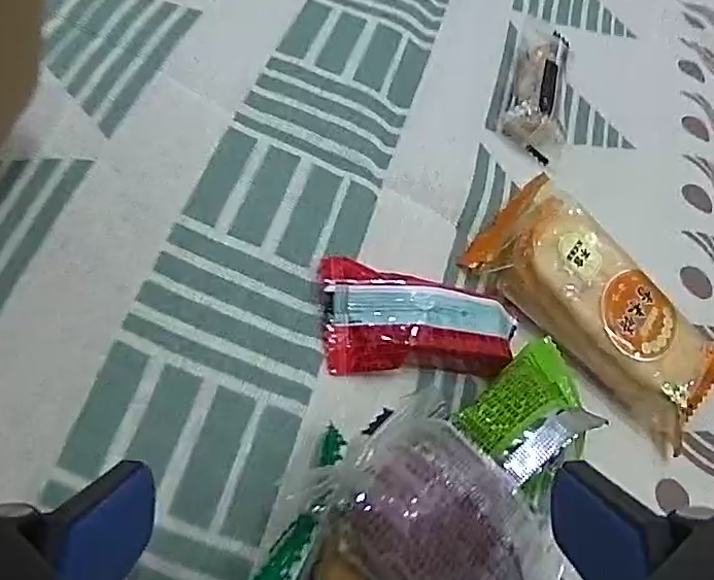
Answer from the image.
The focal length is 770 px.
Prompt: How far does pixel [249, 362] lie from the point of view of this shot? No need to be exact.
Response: About 0.20 m.

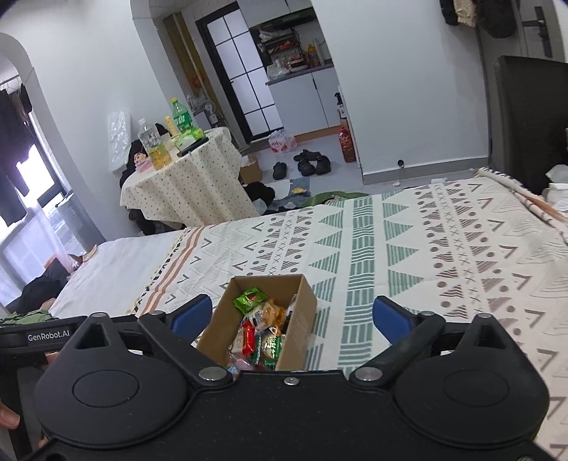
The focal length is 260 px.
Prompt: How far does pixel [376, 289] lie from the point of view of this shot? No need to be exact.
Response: About 0.48 m.

